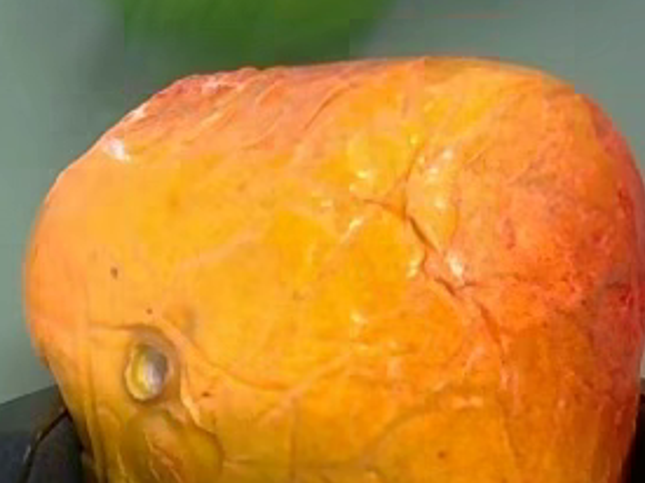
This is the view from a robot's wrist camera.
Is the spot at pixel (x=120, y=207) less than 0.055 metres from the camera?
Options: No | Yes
No
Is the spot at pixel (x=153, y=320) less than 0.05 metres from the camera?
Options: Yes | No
No
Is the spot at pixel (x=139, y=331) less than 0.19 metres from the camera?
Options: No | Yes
Yes
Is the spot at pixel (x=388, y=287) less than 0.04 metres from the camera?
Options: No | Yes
No
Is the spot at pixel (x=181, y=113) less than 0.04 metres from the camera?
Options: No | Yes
No
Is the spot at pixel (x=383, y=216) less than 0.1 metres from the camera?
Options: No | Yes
Yes
